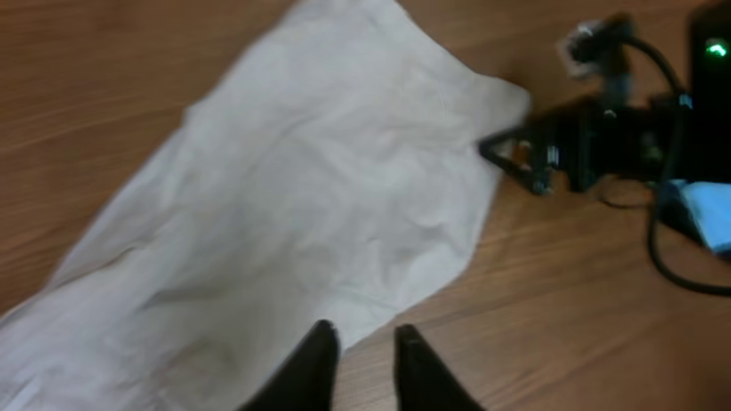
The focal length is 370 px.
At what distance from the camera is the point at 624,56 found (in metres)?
0.287

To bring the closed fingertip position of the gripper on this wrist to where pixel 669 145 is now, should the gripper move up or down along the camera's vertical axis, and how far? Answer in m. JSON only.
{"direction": "up", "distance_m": 0.078}

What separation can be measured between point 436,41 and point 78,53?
1.183ft

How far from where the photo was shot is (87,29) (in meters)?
0.353

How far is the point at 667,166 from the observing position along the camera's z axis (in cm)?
26.8

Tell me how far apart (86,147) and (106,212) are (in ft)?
0.214

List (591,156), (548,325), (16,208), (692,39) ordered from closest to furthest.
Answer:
1. (692,39)
2. (591,156)
3. (16,208)
4. (548,325)

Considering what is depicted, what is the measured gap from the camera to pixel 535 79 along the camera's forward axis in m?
0.428

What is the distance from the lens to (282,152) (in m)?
0.382

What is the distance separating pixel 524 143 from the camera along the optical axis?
322 millimetres

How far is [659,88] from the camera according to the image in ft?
1.492

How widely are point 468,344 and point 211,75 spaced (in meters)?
0.397

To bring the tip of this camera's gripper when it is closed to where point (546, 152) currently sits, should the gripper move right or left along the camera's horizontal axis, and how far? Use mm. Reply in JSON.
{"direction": "right", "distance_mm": 148}

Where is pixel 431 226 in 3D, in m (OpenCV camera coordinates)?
(0.070, 0.022, 0.408)

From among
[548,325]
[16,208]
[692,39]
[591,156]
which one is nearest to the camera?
[692,39]

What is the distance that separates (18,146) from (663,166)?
550mm

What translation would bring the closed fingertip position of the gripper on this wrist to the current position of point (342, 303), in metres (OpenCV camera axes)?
(-0.026, 0.068, 0.297)

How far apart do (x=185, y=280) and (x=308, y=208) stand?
14.1 cm

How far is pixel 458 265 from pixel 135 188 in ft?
1.125

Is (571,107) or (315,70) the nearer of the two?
(571,107)

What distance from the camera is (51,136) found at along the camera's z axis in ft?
1.143

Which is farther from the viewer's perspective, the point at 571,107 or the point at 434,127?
the point at 434,127

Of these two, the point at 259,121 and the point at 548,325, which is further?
the point at 548,325

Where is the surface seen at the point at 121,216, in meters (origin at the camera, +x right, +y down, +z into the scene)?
(-0.239, 0.009, 0.358)

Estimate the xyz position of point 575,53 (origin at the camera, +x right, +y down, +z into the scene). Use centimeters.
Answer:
(16.6, -12.3, 29.3)

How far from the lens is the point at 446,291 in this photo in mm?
411

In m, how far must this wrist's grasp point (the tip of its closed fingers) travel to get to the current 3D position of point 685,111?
0.293
